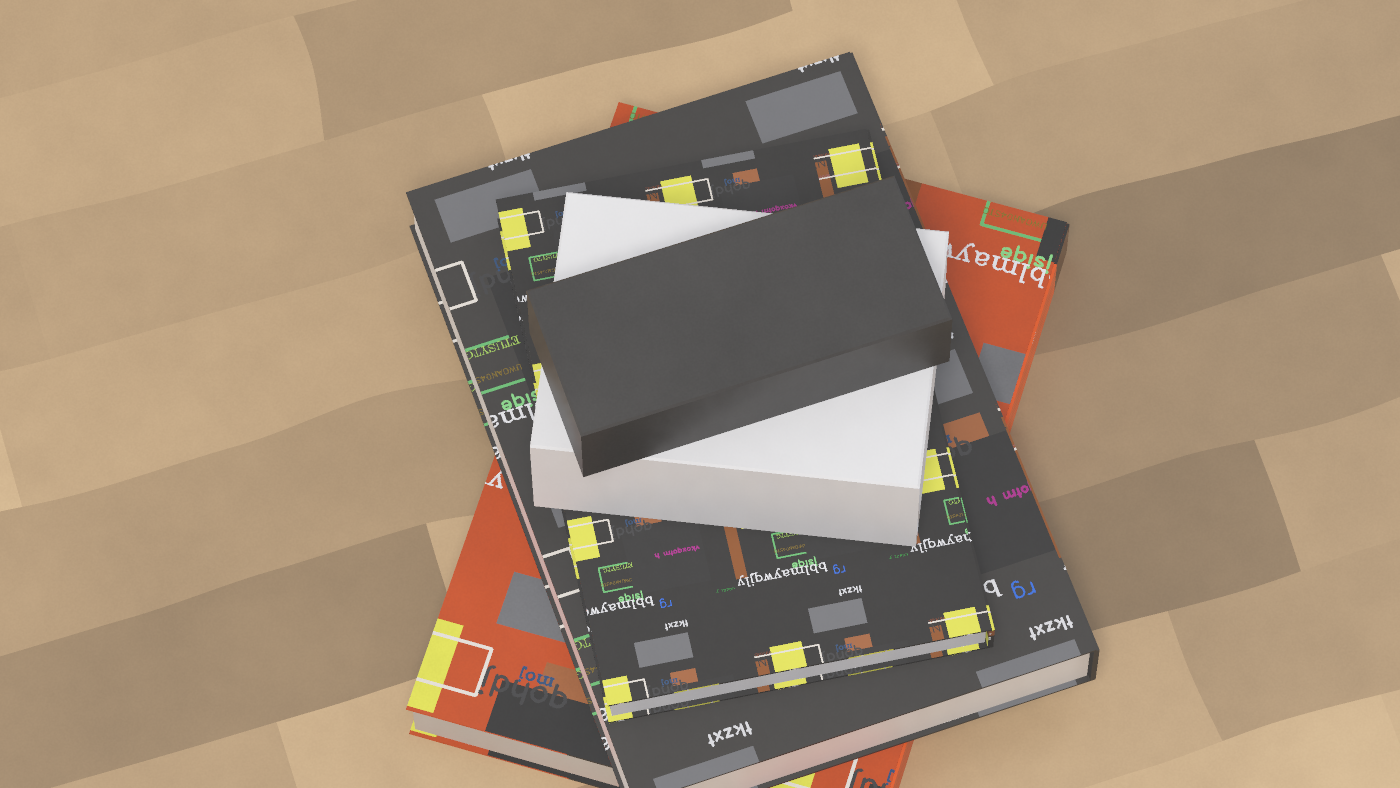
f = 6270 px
What's the distance to the point at (412, 701) from the camera position (feet)? Round it.
7 feet
Estimate the camera's range to the box at (739, 325). (Unit: feet) Round it.
7 feet
Let me know the depth of the point at (1063, 506). (Unit: feet) Round it.
7 feet
